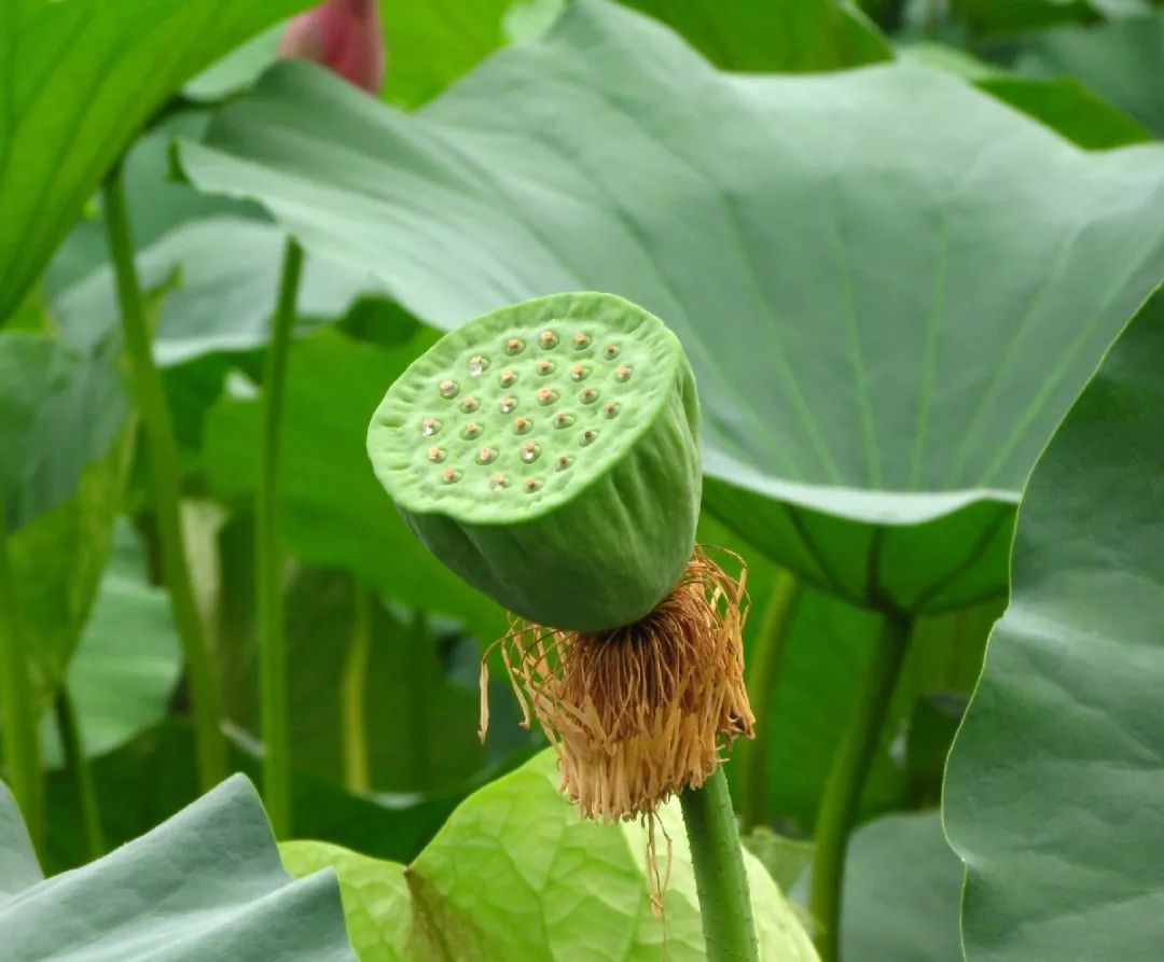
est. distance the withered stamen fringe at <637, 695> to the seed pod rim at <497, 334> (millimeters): 106
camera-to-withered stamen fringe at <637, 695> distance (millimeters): 692
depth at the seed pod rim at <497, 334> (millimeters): 693
